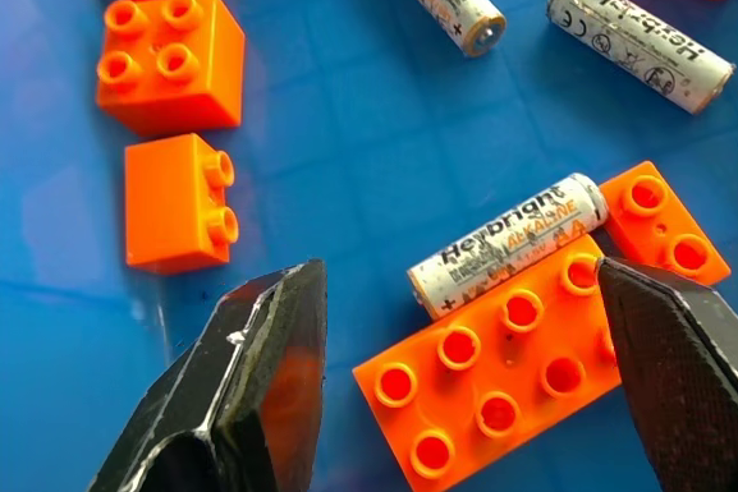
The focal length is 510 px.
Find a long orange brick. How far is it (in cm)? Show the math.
Location: (505, 358)
Opposite edges: (467, 304), (542, 431)
Size in pixels = √((542 - 467)² + (431 - 304)²) = 147 px
Physical size ≈ 3.0 cm
Distance = focal length × physical size / size in pixels = 510 × 3.0 / 147 = 10.4 cm
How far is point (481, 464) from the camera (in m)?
0.103
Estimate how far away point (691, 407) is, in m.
0.068
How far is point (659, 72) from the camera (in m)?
0.124
